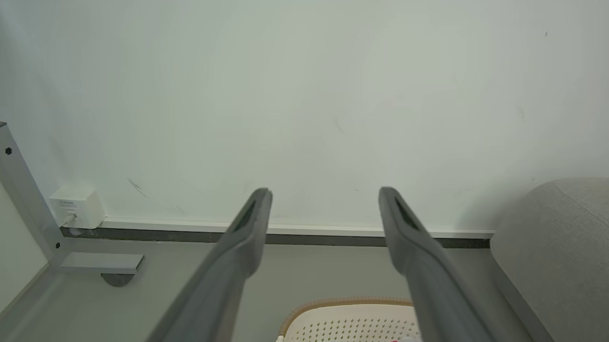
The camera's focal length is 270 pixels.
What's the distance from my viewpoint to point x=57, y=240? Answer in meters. Roughly 0.553 m.
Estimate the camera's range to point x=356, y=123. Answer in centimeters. I'd say 58.2 cm.
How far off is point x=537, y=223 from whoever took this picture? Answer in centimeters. It's roughly 50.5 cm from the lens.
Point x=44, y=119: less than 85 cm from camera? yes
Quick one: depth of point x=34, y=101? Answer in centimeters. Approximately 54.9 cm.
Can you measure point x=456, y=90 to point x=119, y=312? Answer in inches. The distance is about 33.9 in.
